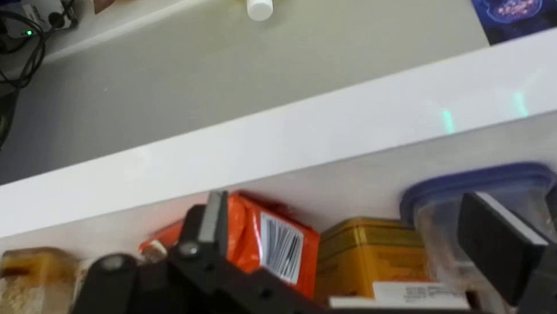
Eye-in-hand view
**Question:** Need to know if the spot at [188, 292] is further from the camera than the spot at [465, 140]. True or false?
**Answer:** False.

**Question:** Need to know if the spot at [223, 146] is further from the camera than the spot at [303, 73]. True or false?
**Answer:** False.

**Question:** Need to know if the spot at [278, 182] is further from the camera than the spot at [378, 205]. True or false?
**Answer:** False.

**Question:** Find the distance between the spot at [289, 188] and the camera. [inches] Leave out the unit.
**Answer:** 9

